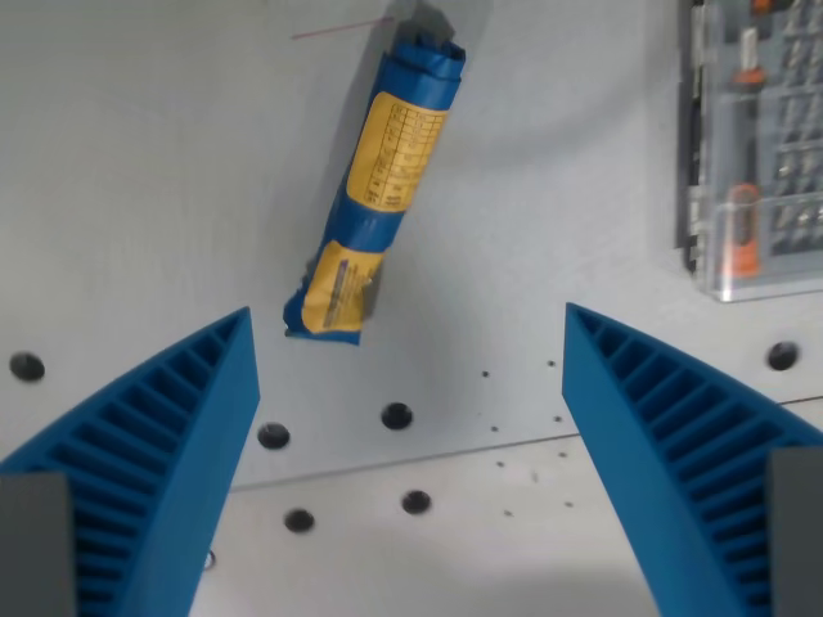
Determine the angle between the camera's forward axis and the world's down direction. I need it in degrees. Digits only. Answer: 26
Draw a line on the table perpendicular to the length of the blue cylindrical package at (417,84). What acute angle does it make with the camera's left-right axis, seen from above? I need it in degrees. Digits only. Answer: 23
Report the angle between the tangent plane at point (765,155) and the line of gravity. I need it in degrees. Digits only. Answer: 87
